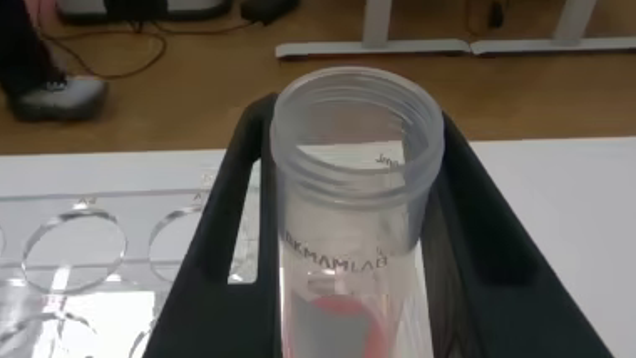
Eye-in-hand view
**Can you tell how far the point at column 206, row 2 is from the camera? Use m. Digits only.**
1.73

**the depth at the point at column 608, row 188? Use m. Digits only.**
0.27

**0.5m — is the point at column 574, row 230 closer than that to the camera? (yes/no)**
yes

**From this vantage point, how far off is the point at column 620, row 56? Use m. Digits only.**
1.68

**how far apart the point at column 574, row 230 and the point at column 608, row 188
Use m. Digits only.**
0.04

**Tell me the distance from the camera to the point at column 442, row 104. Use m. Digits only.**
1.48

